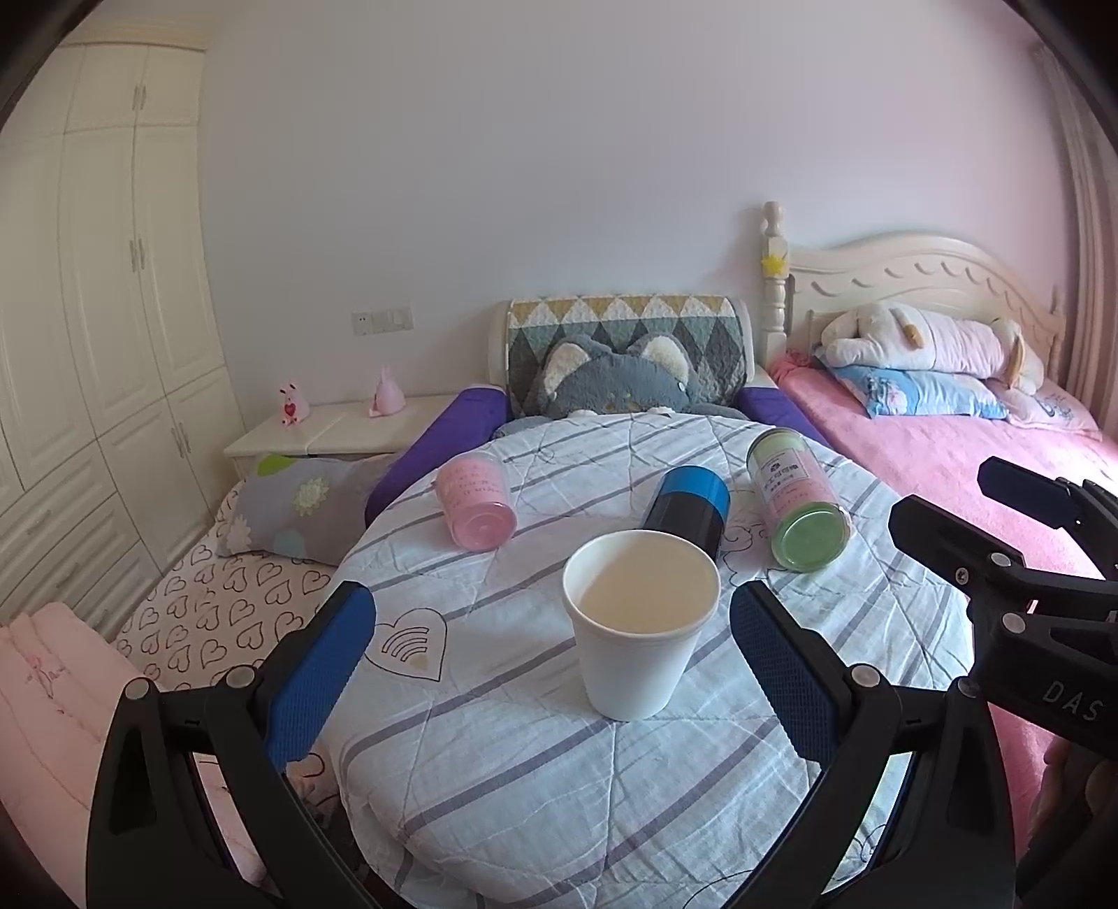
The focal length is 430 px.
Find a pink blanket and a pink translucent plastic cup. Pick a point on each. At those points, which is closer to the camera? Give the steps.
Pink blanket: at (887, 446), depth ≈ 71.1 cm
Pink translucent plastic cup: at (472, 487), depth ≈ 34.8 cm
Comparison: 34.8 < 71.1
Answer: pink translucent plastic cup
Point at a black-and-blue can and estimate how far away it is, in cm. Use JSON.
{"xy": [692, 500], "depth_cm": 29.4}
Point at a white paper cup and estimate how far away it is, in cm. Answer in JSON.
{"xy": [638, 591], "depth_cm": 21.8}
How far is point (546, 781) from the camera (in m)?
0.176
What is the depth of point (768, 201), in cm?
101.1
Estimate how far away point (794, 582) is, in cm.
27.9
